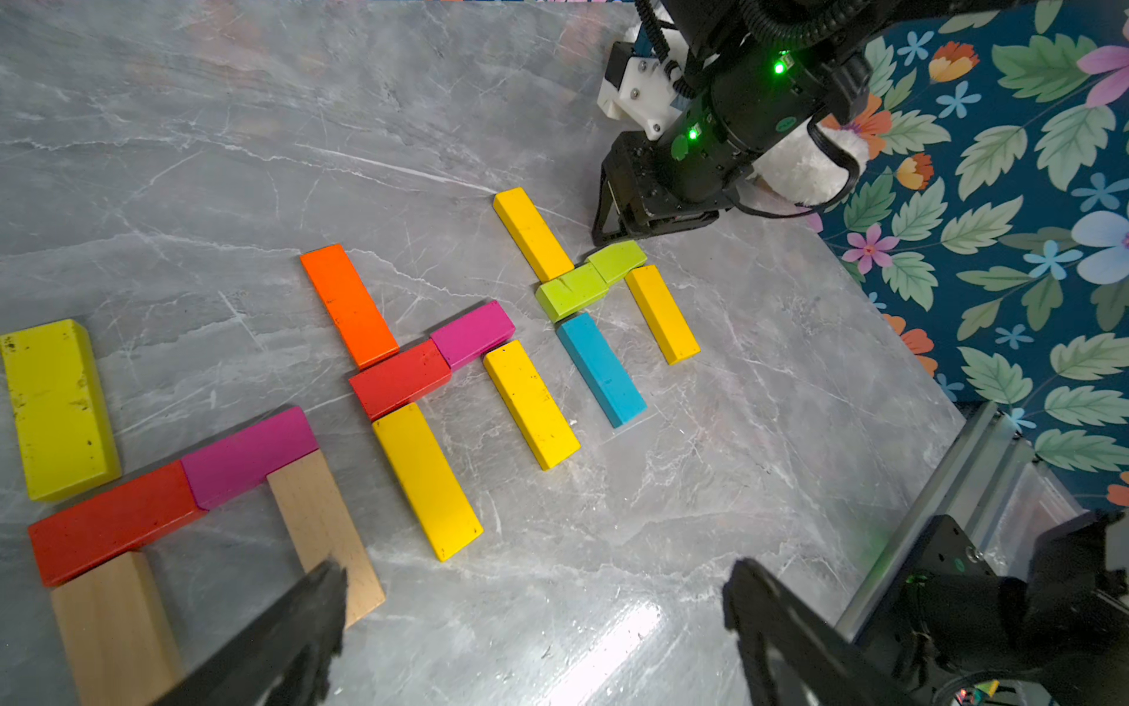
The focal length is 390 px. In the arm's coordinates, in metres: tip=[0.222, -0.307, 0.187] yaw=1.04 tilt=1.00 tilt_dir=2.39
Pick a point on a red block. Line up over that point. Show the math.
Red block: at (147, 508)
Where the gripper would land: (456, 580)
Gap right in the image: about -0.161 m
Gap up in the image: about 0.031 m
Image right, in the arm's axes = (cos(yaw), sin(yaw)) = (cos(1.04), sin(1.04)) = (0.506, 0.862)
Image up, in the arm's axes = (-sin(yaw), cos(yaw)) = (-0.862, 0.506)
Move = gap right * image right + gap up * image up = -0.161 * (0.506, 0.862) + 0.031 * (-0.862, 0.506) = (-0.108, -0.123) m
Goal = tip + move = (0.222, -0.307) + (-0.108, -0.123) = (0.114, -0.430) m
Distance to move = sqrt((-0.108)^2 + (-0.123)^2) = 0.164 m
Lined up already (within 0.02 m)? 0.164 >= 0.02, so no
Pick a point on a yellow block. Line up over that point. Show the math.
Yellow block: at (538, 418)
Where the gripper would land: (456, 580)
Gap right in the image: about 0.046 m
Gap up in the image: about 0.097 m
Image right, in the arm's axes = (cos(yaw), sin(yaw)) = (cos(1.04), sin(1.04)) = (0.506, 0.862)
Image up, in the arm's axes = (-sin(yaw), cos(yaw)) = (-0.862, 0.506)
Move = gap right * image right + gap up * image up = 0.046 * (0.506, 0.862) + 0.097 * (-0.862, 0.506) = (-0.060, 0.089) m
Goal = tip + move = (0.222, -0.307) + (-0.060, 0.089) = (0.162, -0.218) m
Distance to move = sqrt((-0.060)^2 + 0.089^2) = 0.107 m
Lined up already (within 0.02 m)? 0.107 >= 0.02, so no
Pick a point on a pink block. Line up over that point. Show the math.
Pink block: at (229, 466)
Where the gripper would land: (456, 580)
Gap right in the image: about -0.131 m
Gap up in the image: about 0.053 m
Image right, in the arm's axes = (cos(yaw), sin(yaw)) = (cos(1.04), sin(1.04)) = (0.506, 0.862)
Image up, in the arm's axes = (-sin(yaw), cos(yaw)) = (-0.862, 0.506)
Move = gap right * image right + gap up * image up = -0.131 * (0.506, 0.862) + 0.053 * (-0.862, 0.506) = (-0.112, -0.086) m
Goal = tip + move = (0.222, -0.307) + (-0.112, -0.086) = (0.110, -0.393) m
Distance to move = sqrt((-0.112)^2 + (-0.086)^2) = 0.141 m
Lined up already (within 0.02 m)? 0.141 >= 0.02, so no
